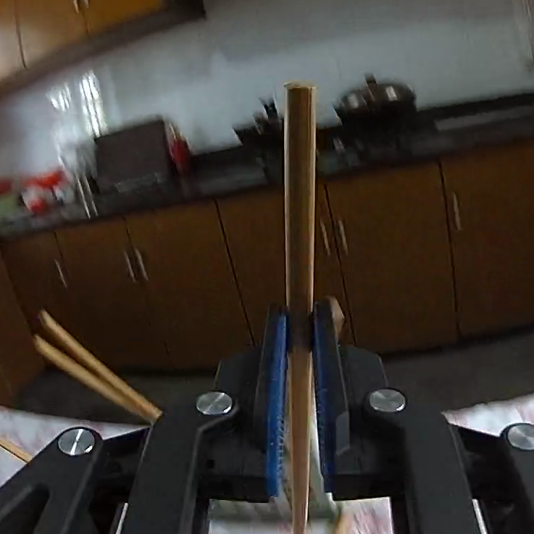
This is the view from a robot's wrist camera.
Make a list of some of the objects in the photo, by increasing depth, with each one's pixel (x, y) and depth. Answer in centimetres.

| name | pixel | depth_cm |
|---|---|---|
| wooden cabinet | [391, 233] | 144.3 |
| wooden cabinet | [253, 223] | 150.1 |
| wooden cabinet | [180, 253] | 156.9 |
| wooden cabinet | [113, 316] | 169.4 |

